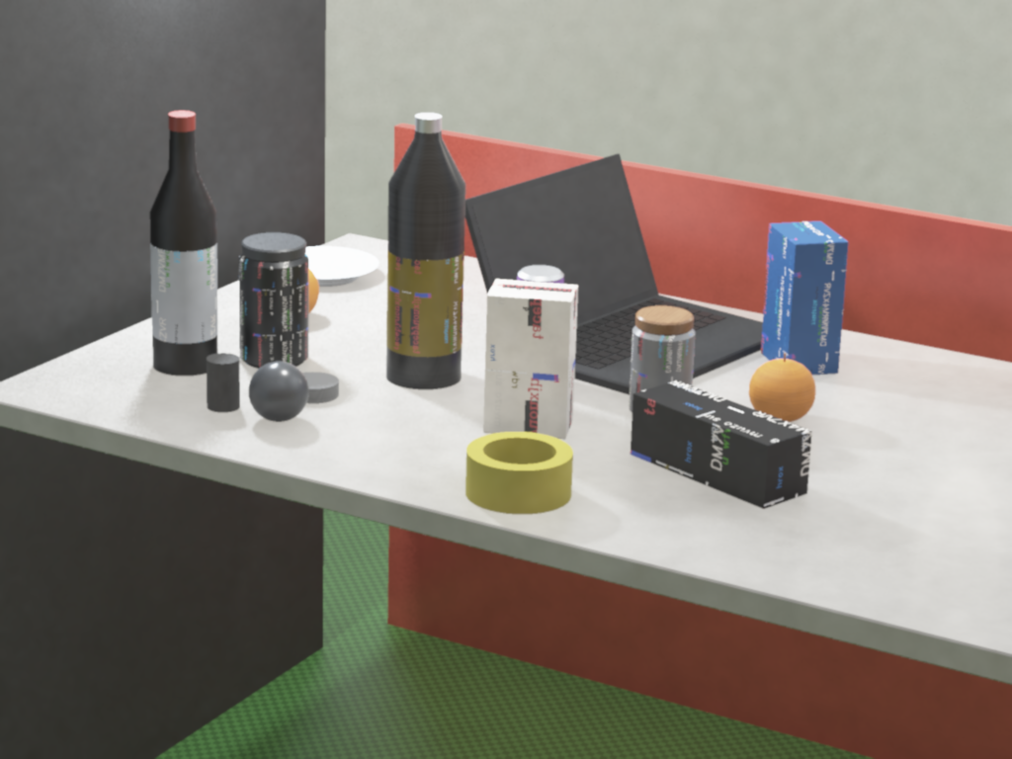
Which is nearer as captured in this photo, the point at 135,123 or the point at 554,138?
the point at 135,123

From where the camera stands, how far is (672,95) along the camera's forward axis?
18.546 ft

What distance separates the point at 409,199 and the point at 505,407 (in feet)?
0.868

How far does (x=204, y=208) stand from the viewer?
2.898 metres

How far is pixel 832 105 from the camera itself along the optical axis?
576.4 centimetres

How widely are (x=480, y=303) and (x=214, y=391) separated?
1.666ft

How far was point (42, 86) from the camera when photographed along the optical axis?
9.681 feet

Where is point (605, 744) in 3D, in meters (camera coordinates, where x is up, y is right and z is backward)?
(-0.501, 0.136, -3.500)

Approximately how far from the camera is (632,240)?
3.231m

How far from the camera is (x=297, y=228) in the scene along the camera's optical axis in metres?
3.485

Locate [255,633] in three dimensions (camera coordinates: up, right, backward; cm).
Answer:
(-35.8, -35.2, -358.9)

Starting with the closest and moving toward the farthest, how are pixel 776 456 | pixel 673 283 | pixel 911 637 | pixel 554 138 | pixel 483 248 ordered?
1. pixel 911 637
2. pixel 776 456
3. pixel 483 248
4. pixel 673 283
5. pixel 554 138

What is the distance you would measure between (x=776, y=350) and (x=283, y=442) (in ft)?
2.075

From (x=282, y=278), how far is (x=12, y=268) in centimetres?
31.9

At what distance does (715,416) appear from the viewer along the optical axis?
2668 millimetres

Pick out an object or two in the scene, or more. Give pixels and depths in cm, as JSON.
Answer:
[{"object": "box", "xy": [530, 358], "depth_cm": 276.6}]

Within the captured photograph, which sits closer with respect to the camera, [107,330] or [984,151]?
[107,330]

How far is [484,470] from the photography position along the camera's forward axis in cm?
258.5
